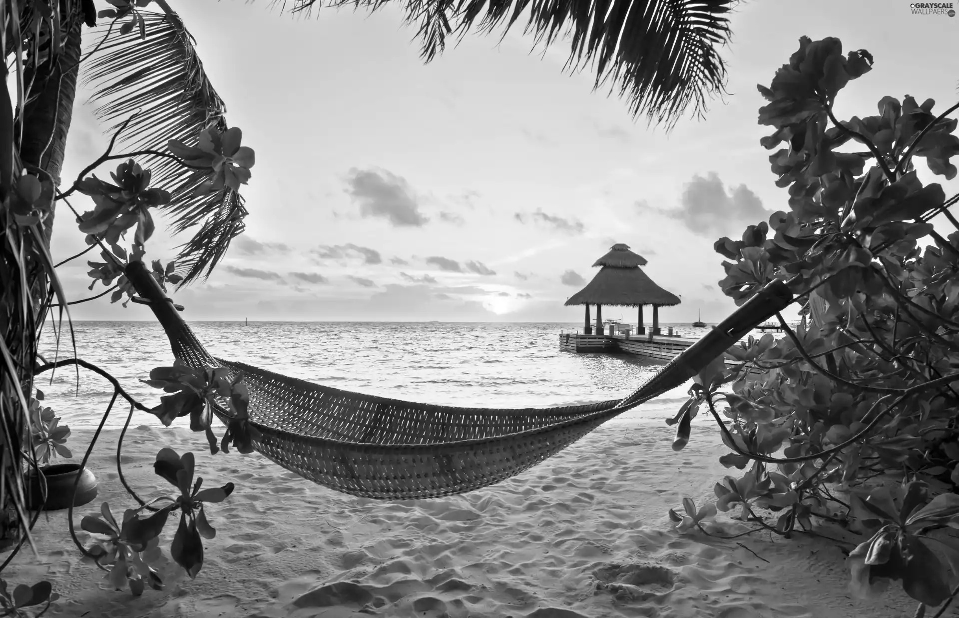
the depth at the small pot on sand in meters? Reply in plain English.
I'd estimate 3.5 m.

So how far away from us is the spot at pixel (x=797, y=100) in this picture in meters? Reply in plain English.
Somewhere near 1.7 m.

Camera-to-spot at pixel (x=185, y=100) range in meters? Reply in plain English.
Somewhere near 4.9 m.

How far away from the viewer does the spot at pixel (x=474, y=451) sit in meters? Reply in plain English.
Somewhere near 2.5 m.

Please tell me the depth of the spot at pixel (x=108, y=219) as seen from the camera. In meters, please. Reply in plain English.
Close to 1.9 m.

Measure the straight-line distance from the small pot on sand at (x=60, y=486) to the spot at pixel (x=185, y=100). In meters, please. Reply in plain English.
About 2.9 m, straight-line.

